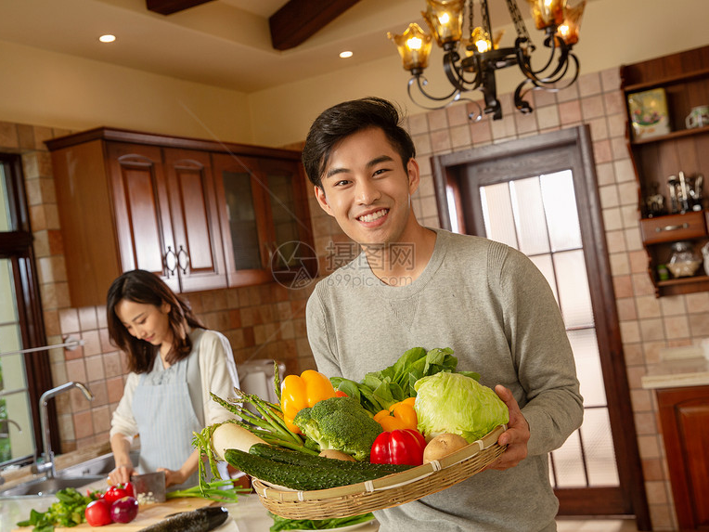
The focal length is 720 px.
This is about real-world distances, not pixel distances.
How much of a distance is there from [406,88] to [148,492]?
2.77 m

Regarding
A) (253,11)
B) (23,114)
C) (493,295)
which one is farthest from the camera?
(253,11)

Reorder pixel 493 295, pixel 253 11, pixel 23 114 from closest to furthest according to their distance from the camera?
pixel 493 295, pixel 23 114, pixel 253 11

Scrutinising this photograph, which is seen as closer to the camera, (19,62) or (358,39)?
(19,62)

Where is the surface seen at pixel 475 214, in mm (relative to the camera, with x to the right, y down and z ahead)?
(715, -301, 4238)

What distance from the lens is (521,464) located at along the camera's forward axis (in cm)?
124

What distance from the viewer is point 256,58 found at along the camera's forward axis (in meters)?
3.94

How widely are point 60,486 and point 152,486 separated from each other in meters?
0.97

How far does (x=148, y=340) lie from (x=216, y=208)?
4.54 ft

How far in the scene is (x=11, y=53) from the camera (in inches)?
123

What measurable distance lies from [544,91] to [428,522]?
120 inches

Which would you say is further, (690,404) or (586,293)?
(586,293)

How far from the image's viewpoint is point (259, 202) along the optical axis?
408cm

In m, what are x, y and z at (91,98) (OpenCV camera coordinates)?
(-1.29, -0.82, 3.48)

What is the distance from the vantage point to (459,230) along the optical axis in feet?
13.8

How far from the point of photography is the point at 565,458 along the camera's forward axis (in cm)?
408

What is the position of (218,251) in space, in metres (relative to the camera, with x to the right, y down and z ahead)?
(-0.72, -0.08, 3.78)

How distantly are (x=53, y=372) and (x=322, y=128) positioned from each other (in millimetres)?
2447

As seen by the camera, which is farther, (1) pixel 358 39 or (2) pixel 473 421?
(1) pixel 358 39

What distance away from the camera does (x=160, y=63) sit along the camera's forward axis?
377 cm

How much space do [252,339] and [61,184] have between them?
5.27ft

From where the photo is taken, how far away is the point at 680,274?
3547 millimetres

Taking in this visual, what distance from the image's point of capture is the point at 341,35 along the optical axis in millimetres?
3779
